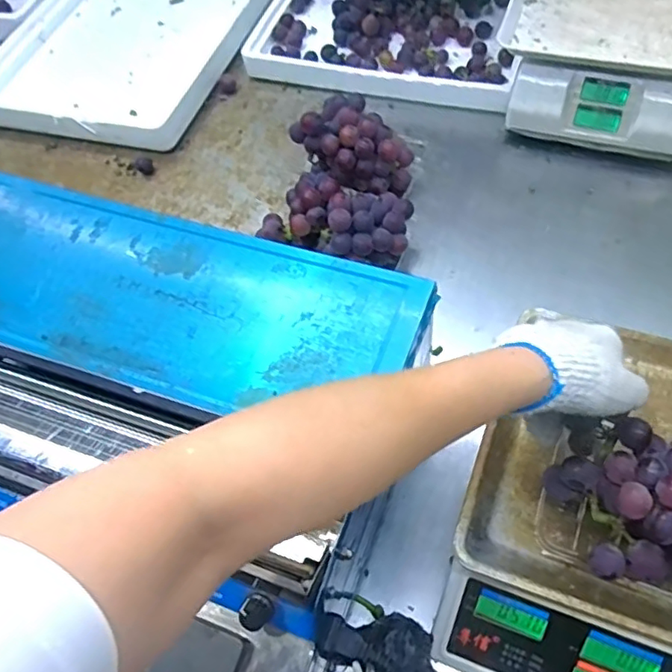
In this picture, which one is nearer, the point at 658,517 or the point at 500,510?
the point at 658,517

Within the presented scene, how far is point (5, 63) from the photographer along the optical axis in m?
1.072

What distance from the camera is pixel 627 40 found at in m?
0.730

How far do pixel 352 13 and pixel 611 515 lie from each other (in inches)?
34.55

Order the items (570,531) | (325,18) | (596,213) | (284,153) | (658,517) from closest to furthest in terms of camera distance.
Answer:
(658,517) → (570,531) → (596,213) → (284,153) → (325,18)

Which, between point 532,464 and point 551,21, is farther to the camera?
point 551,21

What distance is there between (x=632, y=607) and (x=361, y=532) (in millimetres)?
244

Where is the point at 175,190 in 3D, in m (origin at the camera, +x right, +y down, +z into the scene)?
(-0.225, -0.206, 0.860)

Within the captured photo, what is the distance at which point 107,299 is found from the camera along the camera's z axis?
532 mm

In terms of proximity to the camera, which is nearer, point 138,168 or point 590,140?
point 590,140

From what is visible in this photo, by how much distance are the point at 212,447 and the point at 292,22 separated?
3.148 ft

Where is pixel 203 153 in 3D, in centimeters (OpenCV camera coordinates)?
(-19.6, -27.1, 90.4)

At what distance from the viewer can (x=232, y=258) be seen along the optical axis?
54.9cm

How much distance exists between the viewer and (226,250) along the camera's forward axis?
1.827 feet

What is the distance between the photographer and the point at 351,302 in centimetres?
50.0

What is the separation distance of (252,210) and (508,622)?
0.603 m

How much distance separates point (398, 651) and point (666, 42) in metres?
0.762

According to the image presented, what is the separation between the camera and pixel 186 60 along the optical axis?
39.92 inches

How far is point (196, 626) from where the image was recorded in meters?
0.425

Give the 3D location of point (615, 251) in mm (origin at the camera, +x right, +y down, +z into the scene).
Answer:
(346, -105, 708)

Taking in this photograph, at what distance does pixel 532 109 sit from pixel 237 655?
0.719m

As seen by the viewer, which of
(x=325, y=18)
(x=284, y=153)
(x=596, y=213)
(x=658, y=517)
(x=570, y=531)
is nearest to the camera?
(x=658, y=517)

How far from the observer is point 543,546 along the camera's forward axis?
0.435 meters
